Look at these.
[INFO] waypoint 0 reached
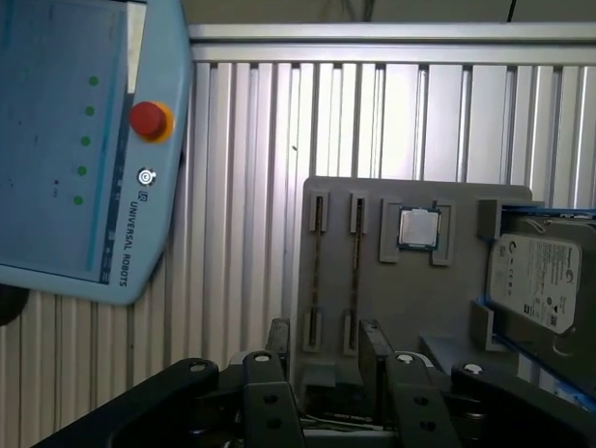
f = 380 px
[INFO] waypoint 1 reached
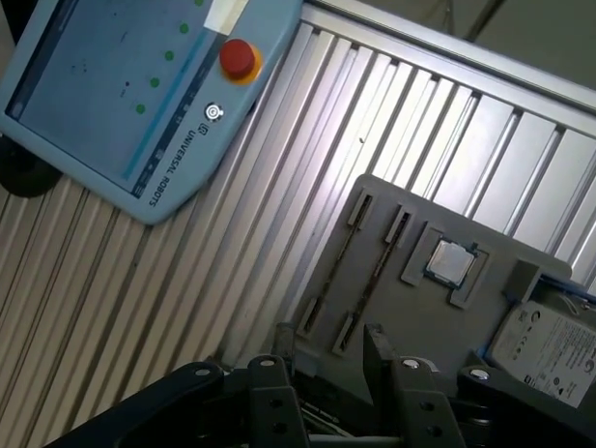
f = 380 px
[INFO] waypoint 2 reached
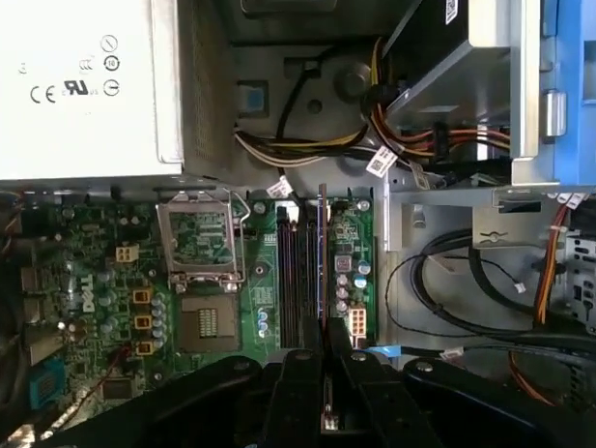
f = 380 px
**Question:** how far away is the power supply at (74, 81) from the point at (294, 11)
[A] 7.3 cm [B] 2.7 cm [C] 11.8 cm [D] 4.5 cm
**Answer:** [A]

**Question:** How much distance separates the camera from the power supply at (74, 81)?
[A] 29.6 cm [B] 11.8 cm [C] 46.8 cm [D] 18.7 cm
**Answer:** [B]

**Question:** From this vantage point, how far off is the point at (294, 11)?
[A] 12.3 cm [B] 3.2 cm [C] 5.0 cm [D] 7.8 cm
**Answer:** [A]

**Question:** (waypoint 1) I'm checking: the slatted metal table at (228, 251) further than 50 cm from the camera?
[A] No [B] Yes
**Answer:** [A]

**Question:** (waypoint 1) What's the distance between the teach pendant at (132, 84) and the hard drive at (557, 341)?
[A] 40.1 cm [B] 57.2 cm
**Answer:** [A]

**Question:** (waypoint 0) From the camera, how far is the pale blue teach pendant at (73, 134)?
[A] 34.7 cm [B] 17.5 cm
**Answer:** [A]

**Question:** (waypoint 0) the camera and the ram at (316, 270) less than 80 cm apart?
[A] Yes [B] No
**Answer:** [A]

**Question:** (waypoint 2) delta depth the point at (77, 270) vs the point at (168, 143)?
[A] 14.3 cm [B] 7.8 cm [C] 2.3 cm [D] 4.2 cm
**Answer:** [A]

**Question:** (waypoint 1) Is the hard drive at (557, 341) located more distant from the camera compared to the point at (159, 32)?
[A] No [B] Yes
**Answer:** [A]

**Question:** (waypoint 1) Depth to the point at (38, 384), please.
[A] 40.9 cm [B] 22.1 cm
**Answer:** [A]

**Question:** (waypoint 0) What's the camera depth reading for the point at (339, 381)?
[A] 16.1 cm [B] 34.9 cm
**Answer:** [B]

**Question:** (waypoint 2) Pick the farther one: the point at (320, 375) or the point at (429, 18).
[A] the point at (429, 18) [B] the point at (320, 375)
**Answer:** [A]

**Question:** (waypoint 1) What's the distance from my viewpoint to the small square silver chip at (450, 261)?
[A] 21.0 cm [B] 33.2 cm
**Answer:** [B]

